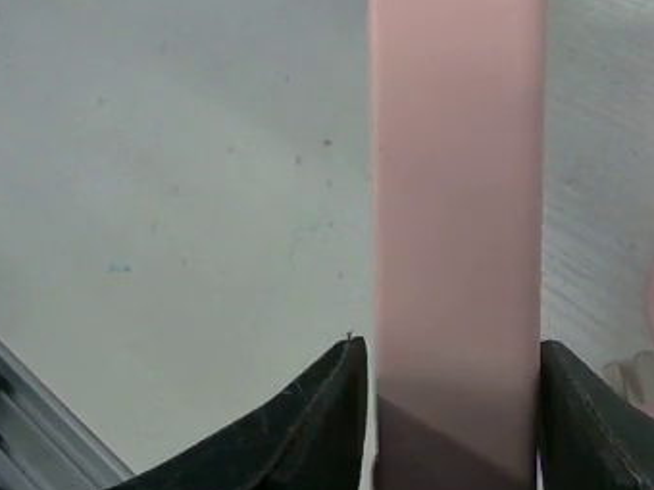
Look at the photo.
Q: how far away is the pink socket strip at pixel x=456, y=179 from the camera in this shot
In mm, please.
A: Roughly 121 mm.
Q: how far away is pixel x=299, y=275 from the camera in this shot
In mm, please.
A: Roughly 311 mm.
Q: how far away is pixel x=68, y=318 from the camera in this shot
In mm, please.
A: Roughly 400 mm.
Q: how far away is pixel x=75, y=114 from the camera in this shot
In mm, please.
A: Roughly 391 mm.
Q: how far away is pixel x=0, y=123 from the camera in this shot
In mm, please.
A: Roughly 428 mm.
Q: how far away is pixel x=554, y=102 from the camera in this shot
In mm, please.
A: Roughly 244 mm.
